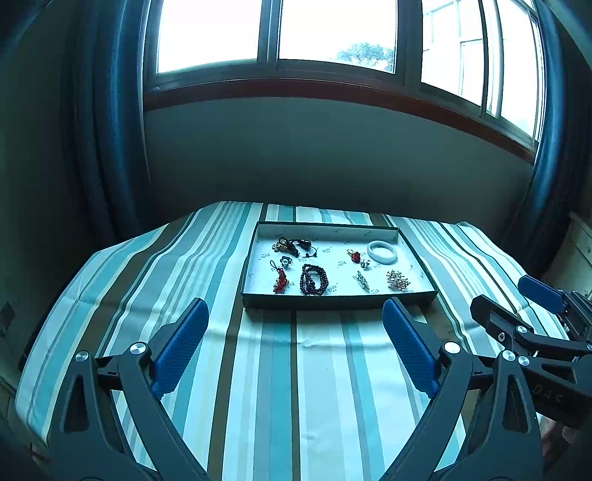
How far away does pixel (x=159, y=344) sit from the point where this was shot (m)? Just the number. 0.072
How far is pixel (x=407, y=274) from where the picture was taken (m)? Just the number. 0.417
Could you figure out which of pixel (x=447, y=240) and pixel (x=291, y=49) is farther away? pixel (x=291, y=49)
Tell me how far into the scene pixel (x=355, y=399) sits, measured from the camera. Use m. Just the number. 0.220
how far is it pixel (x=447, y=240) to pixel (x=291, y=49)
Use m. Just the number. 0.914
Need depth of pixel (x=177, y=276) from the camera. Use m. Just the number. 0.375
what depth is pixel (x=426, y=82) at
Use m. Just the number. 0.728
